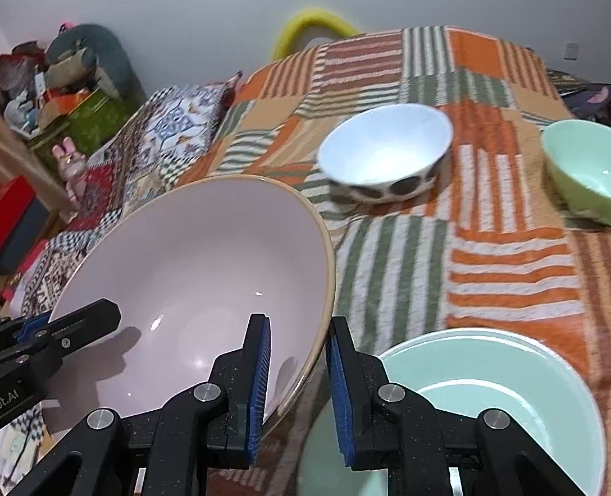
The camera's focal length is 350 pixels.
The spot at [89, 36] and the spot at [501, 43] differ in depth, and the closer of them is the spot at [501, 43].
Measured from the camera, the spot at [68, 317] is 14.0 centimeters away.
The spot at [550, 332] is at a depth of 20.1 centimeters.
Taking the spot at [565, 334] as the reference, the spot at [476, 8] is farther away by 90.4 centimeters.
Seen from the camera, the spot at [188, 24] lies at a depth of 127.6 centimeters.
